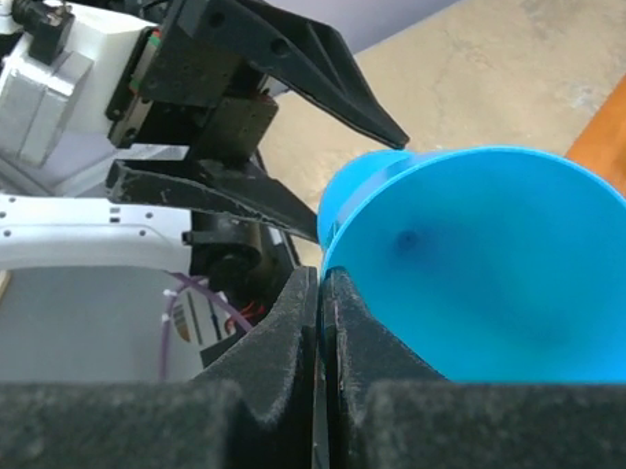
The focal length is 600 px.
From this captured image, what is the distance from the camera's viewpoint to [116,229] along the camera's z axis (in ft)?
1.685

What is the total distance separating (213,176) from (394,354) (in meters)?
0.238

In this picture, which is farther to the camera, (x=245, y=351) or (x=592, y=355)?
(x=592, y=355)

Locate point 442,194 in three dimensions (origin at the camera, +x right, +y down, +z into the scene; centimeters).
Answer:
(3.9, -1.2, 17.7)

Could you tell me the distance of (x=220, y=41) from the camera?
0.839 feet

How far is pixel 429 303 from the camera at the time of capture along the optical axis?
19.2 centimetres

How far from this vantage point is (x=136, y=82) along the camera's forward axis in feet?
0.865

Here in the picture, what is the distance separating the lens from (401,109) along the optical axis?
2.365 ft

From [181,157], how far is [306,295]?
0.221 m

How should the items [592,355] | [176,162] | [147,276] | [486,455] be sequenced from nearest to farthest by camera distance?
1. [486,455]
2. [592,355]
3. [176,162]
4. [147,276]

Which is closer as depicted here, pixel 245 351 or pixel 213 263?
pixel 245 351

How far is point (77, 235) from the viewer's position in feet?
1.664

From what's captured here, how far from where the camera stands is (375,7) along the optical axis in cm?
78.1

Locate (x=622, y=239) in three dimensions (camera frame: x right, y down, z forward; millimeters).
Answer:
(79, 1, 150)

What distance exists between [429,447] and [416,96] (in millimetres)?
721

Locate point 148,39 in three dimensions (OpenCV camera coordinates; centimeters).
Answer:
(-7.2, -8.6, 26.0)

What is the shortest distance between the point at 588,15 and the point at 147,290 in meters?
0.617

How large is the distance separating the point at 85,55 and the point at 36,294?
0.612 meters

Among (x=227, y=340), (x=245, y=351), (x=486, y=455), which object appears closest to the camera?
(x=486, y=455)

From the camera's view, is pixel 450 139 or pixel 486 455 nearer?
pixel 486 455

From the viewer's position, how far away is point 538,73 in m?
0.674

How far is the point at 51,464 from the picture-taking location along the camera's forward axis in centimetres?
3.2

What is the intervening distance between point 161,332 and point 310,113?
0.328 metres
